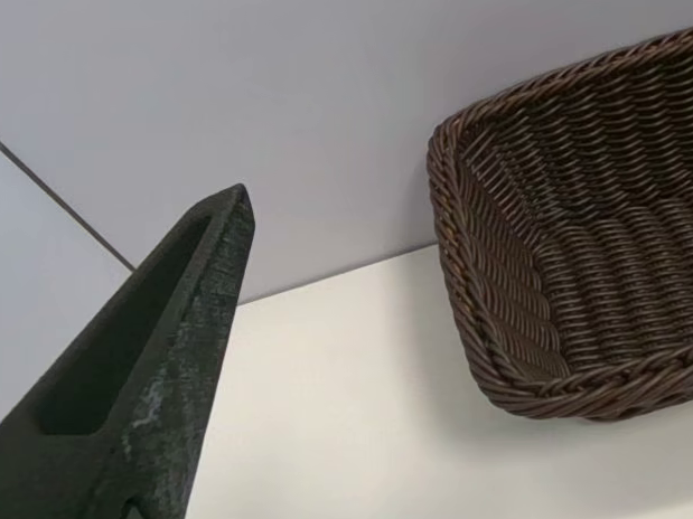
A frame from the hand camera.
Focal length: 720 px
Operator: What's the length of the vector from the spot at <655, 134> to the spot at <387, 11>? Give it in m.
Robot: 0.171
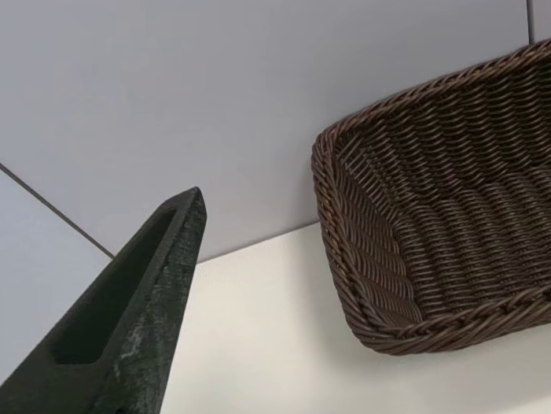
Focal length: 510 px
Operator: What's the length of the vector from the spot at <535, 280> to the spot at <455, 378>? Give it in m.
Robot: 0.090
